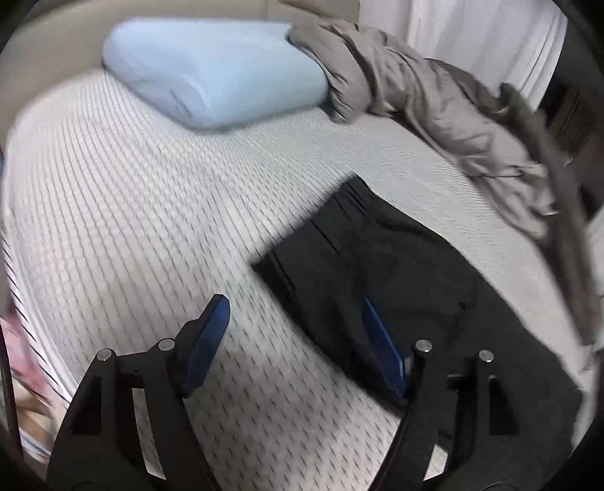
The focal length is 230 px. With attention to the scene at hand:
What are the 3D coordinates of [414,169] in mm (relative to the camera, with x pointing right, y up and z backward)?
(247, 145, -422)

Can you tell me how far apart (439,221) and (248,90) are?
0.367 metres

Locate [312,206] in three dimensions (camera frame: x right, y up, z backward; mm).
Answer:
(19, 37, -260)

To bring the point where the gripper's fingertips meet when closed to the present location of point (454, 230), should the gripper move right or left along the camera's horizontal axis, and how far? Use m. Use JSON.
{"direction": "right", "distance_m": 0.282}

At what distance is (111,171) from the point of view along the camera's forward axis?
186 mm

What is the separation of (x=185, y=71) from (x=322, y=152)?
24.4 cm

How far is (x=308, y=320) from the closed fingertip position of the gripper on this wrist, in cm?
5.4

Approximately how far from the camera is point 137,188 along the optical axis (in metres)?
0.191

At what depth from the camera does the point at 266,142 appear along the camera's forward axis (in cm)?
31.6

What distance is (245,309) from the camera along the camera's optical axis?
172mm

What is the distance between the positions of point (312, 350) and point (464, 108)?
0.742 metres

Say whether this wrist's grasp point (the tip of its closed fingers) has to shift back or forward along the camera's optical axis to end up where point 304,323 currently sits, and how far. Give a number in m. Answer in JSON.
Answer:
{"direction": "forward", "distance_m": 0.044}

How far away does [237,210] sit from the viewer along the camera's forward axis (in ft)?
0.728

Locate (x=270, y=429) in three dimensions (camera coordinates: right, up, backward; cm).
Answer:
(-1.7, -13.3, -12.2)

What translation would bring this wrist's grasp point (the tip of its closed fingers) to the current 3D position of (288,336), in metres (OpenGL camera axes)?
(-0.005, -0.040, -0.039)

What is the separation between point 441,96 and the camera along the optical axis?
484 millimetres

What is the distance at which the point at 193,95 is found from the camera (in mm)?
234

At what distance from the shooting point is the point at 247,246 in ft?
0.667

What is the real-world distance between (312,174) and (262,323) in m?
0.205

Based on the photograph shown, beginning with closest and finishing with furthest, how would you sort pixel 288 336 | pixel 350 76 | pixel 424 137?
pixel 288 336, pixel 350 76, pixel 424 137

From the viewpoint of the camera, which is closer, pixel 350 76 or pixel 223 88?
pixel 223 88

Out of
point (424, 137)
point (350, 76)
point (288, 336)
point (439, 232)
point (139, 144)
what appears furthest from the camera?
point (424, 137)

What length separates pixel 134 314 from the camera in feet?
0.441

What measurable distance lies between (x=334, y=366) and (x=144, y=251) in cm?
18.0

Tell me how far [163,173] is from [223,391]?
21.5 centimetres

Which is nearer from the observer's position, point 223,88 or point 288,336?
point 288,336

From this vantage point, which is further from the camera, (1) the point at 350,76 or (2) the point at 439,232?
(1) the point at 350,76
